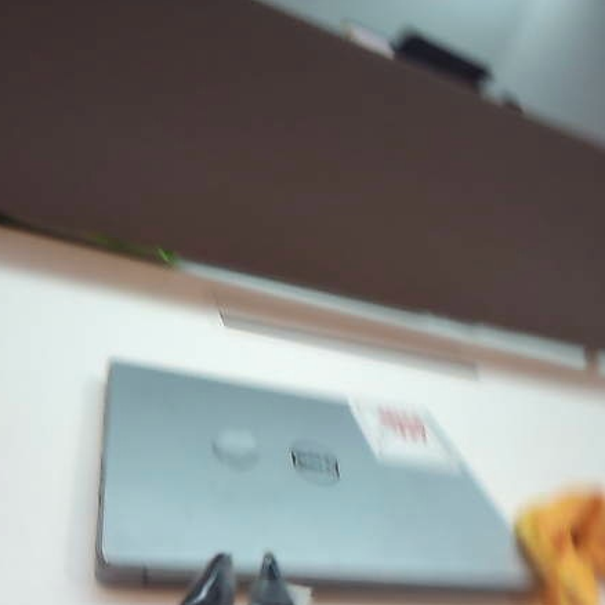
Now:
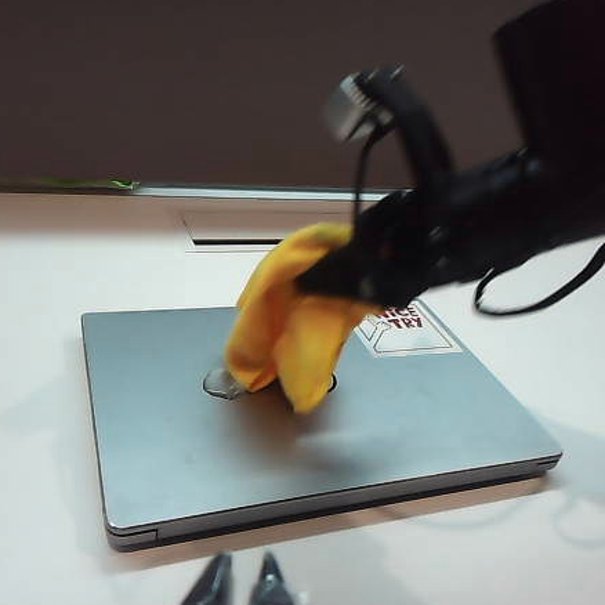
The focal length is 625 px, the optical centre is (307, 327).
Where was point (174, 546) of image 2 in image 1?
[160, 593]
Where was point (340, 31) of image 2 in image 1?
[392, 164]
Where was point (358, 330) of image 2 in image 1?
[366, 428]
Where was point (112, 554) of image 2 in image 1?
[98, 588]
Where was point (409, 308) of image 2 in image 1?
[416, 420]
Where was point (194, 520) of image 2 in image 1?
[185, 569]
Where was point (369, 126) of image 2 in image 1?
moved
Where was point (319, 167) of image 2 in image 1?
[349, 279]
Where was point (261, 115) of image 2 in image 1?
[307, 221]
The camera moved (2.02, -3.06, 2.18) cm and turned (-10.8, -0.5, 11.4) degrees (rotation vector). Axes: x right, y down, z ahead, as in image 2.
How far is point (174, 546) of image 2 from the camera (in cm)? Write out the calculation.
Same point in image 1: (160, 593)
Lens distortion: small
Without the rotation = (160, 593) rotated by (10.8, 0.5, -11.4) degrees = (215, 484)
Parallax in y = 484 - 546 = -62 px
Pixels from centre = 484 - 327 = 157 px
Depth = (focal length · move down - pixels from centre · move ahead) / parallax = (625 · (-3.06) - 157 · 2.18) / (-62) = (-1912.5 - 342.26) / (-62) = -2254.76 / (-62) = 36.4 cm
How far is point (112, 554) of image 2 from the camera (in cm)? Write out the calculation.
Same point in image 1: (98, 588)
Lens distortion: small
Without the rotation = (98, 588) rotated by (10.8, 0.5, -11.4) degrees = (158, 491)
Parallax in y = 491 - 554 = -63 px
Pixels from centre = 491 - 327 = 164 px
Depth = (focal length · move down - pixels from centre · move ahead) / parallax = (625 · (-3.06) - 164 · 2.18) / (-63) = (-1912.5 - 357.52) / (-63) = -2270.02 / (-63) = 36.0 cm
